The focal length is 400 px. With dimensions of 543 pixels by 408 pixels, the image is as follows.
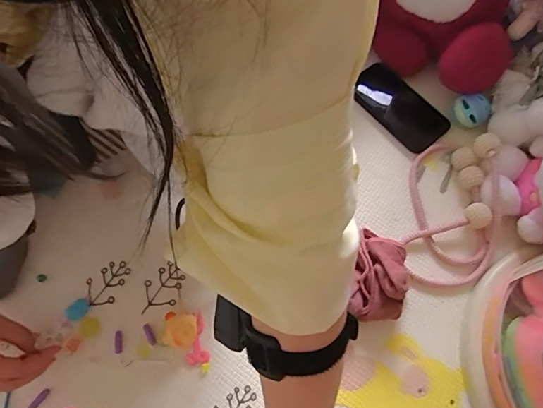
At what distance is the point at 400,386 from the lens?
44.1 cm

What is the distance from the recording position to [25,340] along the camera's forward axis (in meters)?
0.409

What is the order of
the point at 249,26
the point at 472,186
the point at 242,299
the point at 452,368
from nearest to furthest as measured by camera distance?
the point at 249,26
the point at 242,299
the point at 452,368
the point at 472,186

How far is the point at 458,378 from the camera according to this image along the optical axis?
442 mm

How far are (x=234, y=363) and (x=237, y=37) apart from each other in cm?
39.5

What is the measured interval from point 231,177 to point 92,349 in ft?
1.193

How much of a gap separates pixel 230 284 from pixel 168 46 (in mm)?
139

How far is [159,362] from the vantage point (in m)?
0.444

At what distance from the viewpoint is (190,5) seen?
0.122 m

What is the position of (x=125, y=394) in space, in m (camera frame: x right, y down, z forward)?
(-0.159, 0.208, 0.434)

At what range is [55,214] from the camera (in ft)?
1.713

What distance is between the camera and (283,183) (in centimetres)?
18.3

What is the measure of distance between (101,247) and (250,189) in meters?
0.379

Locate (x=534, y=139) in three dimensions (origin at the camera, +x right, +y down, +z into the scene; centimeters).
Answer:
(33.6, -8.2, 50.8)

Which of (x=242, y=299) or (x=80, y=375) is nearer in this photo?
(x=242, y=299)

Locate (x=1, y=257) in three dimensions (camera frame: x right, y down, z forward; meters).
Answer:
(-0.331, 0.065, 0.487)

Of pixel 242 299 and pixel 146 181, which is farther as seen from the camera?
pixel 146 181

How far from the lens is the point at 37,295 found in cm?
47.1

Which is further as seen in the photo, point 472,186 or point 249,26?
point 472,186

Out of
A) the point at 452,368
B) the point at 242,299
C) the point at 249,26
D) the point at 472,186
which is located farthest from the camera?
the point at 472,186

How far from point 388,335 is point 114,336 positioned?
313 millimetres

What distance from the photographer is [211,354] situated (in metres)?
0.448

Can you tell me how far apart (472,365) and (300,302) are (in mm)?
322
